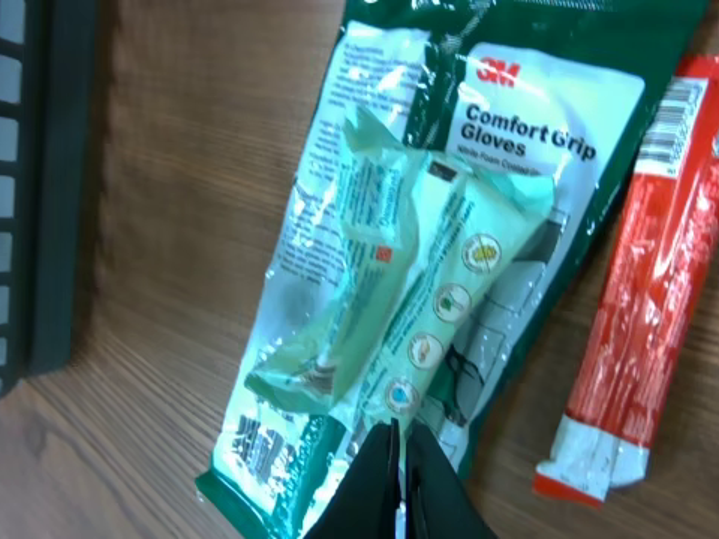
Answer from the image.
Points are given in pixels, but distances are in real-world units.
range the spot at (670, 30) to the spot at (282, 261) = 17.7 cm
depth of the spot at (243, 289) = 27.5 cm
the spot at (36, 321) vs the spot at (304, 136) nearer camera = the spot at (304, 136)
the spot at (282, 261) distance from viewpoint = 23.6 cm
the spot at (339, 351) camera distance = 18.0 cm
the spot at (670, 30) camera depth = 14.2 cm
